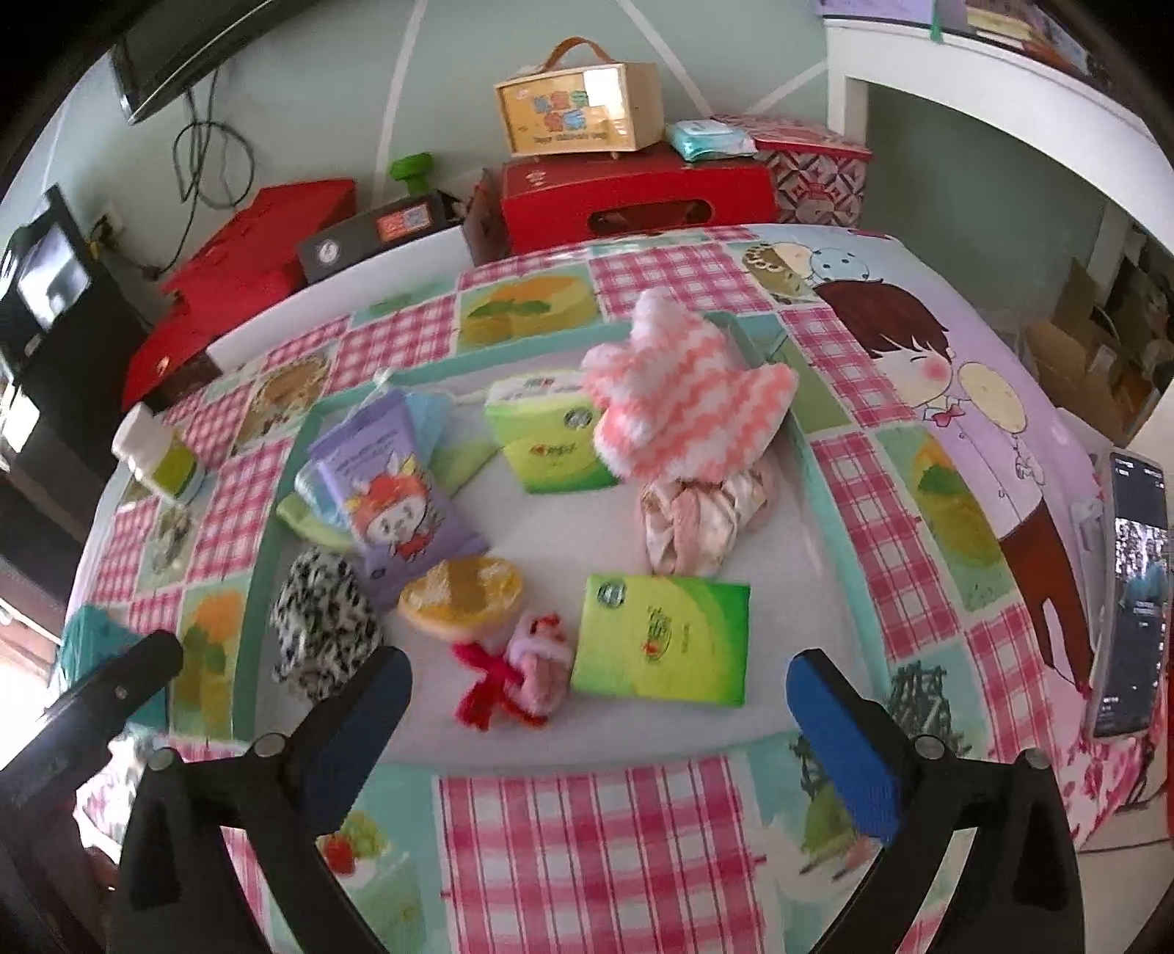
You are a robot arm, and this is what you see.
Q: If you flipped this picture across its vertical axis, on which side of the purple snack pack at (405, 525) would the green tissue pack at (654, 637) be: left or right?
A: left
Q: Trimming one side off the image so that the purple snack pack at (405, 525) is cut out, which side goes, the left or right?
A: left
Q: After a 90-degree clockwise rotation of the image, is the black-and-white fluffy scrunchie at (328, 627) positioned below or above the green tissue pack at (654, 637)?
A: above
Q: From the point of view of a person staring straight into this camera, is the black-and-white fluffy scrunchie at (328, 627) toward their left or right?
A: right
